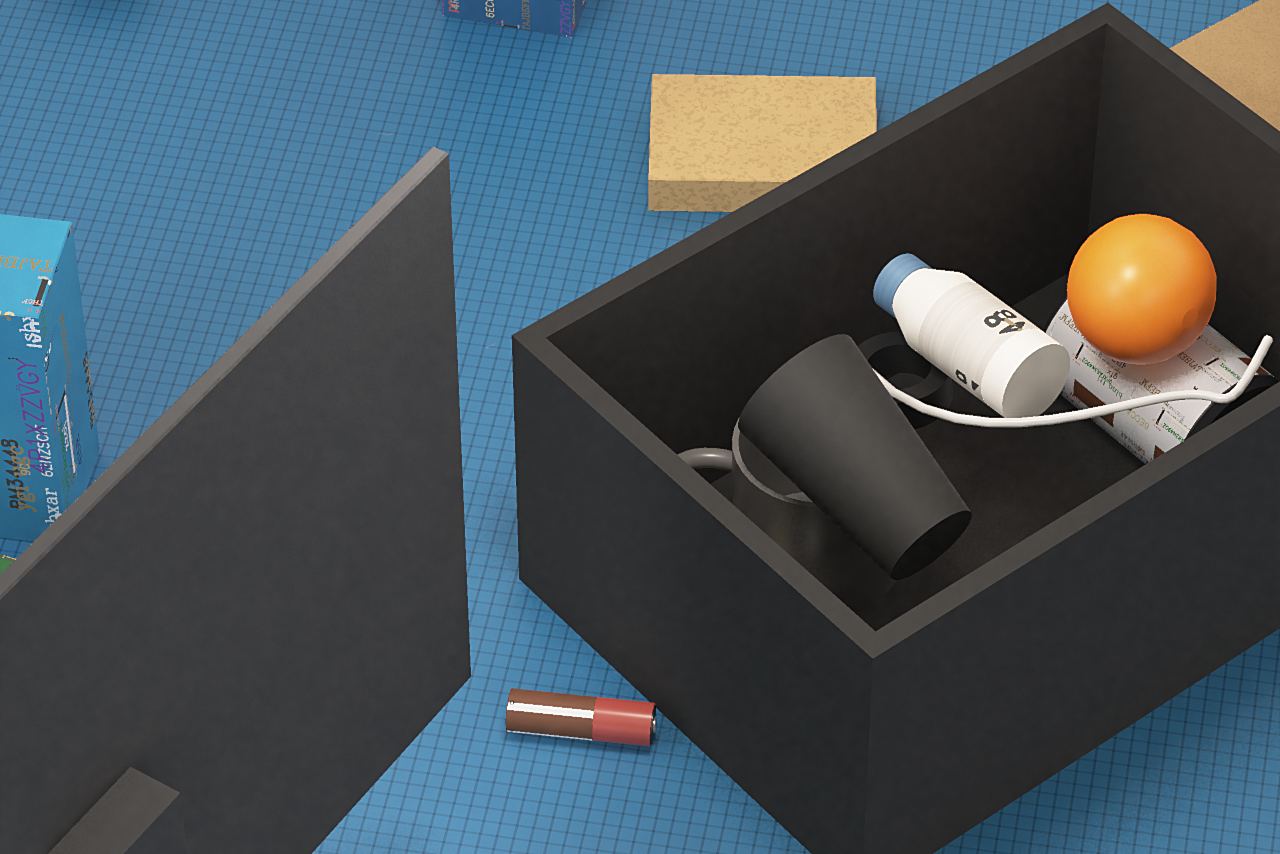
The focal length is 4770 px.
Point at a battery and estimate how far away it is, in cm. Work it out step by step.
Pixel: (581, 717)
Endpoints: (506, 709), (656, 725)
Span in pixels = √((656 - 506)² + (725 - 709)²) = 151 px
Real span ≈ 7.2 cm
Depth = focal length · real span / span in pixels = 4770 · 7.2 / 151 = 227.4 cm
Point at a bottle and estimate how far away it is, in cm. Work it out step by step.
Pixel: (973, 337)
Endpoints: (883, 269), (1055, 398)
Span in pixels = √((1055 - 883)² + (398 - 269)²) = 215 px
Real span ≈ 10.7 cm
Depth = focal length · real span / span in pixels = 4770 · 10.7 / 215 = 237.4 cm
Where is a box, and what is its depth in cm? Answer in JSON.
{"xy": [747, 134], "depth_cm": 255.3}
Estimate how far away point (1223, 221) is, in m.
2.39
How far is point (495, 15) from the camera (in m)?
2.65
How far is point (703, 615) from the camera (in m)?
2.21
